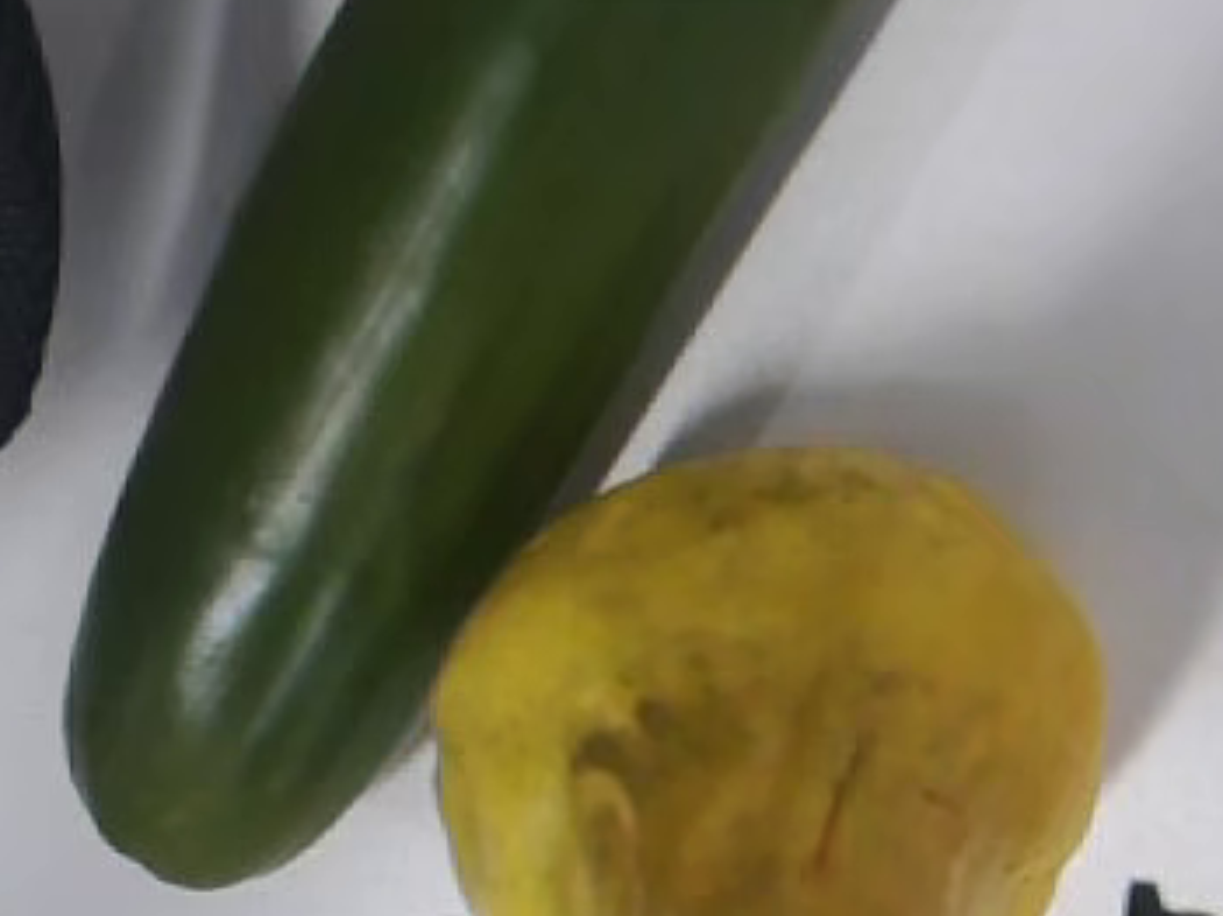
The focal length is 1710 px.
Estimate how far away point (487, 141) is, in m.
0.179
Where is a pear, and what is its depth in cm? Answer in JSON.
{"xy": [777, 763], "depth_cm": 14.8}
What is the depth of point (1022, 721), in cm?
16.2
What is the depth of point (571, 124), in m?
0.179
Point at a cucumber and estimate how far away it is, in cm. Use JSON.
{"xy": [438, 344], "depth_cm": 18.5}
